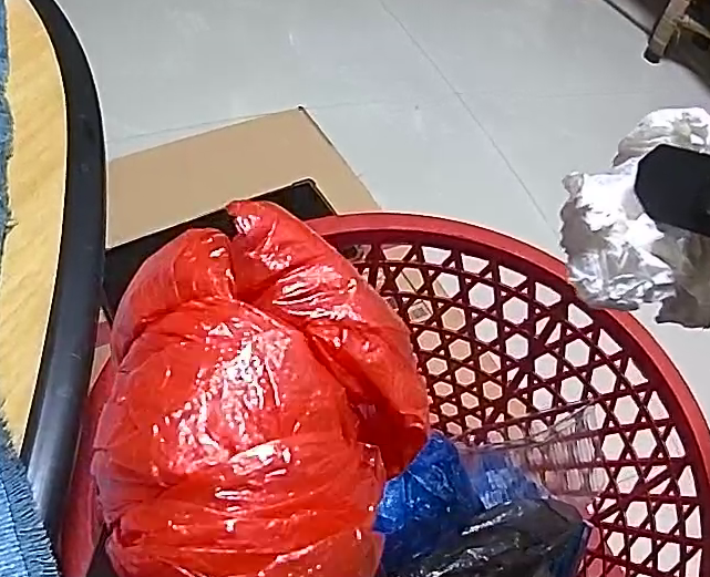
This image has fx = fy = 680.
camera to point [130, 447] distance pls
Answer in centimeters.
9.6
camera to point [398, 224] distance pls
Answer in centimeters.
30.1
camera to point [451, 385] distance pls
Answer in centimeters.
33.8
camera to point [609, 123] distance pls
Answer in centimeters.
137.0
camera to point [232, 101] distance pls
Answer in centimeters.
125.5
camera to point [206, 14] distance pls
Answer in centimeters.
145.3
